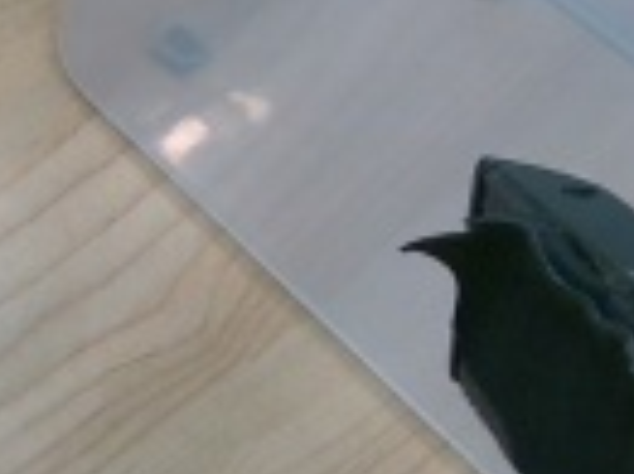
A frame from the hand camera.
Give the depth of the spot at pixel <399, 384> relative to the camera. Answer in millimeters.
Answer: Its depth is about 198 mm.
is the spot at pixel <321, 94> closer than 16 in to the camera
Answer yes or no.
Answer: Yes.
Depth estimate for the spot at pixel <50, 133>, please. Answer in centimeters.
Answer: Looks like 21.1 cm.
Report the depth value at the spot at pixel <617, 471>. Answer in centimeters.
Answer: It's about 8.7 cm away.
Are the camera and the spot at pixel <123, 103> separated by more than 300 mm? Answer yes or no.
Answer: No.
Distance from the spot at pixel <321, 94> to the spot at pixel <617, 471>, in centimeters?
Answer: Just about 9.6 cm.
